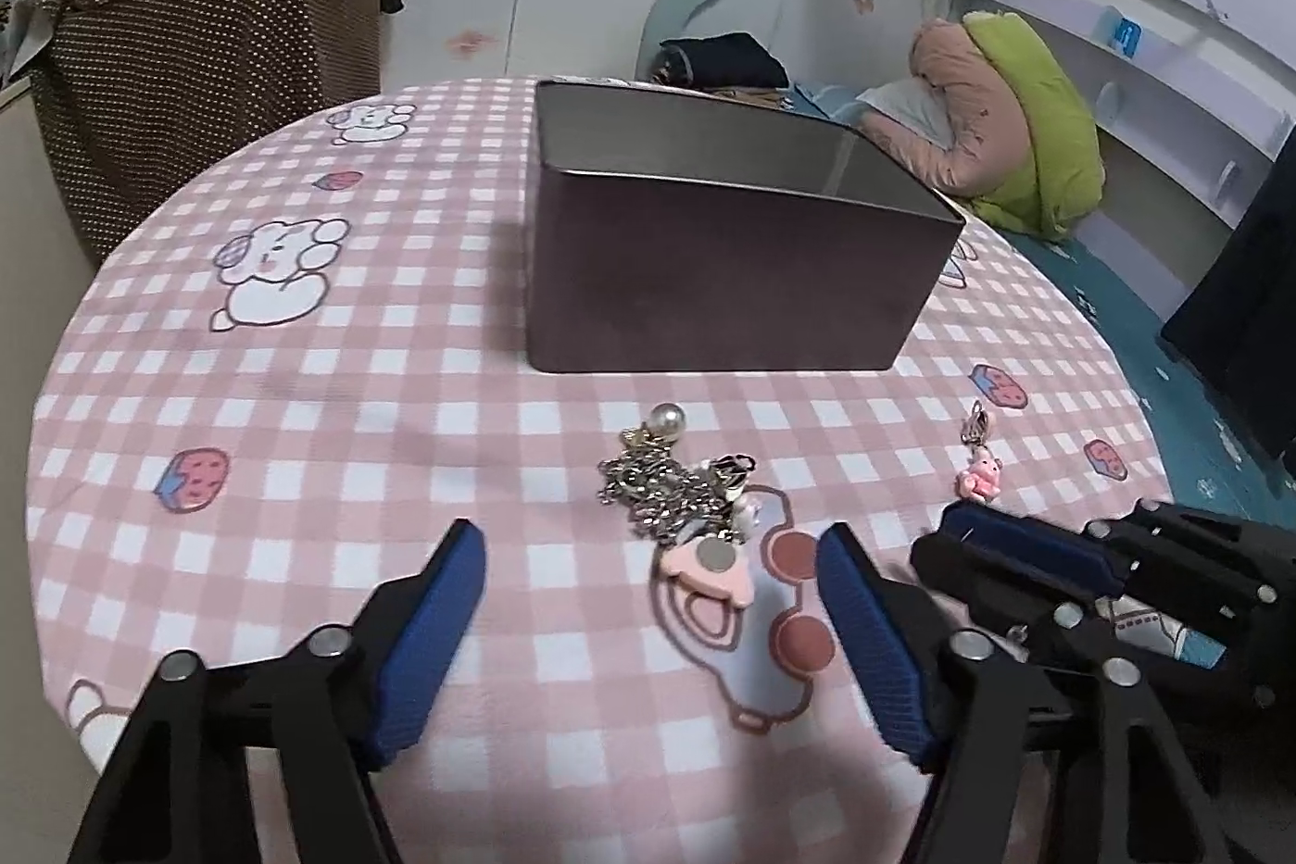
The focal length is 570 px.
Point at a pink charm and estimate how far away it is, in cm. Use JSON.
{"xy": [704, 565], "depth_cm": 13.3}
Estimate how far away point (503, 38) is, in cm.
126.9
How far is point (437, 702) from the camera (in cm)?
10.0
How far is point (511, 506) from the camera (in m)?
0.140
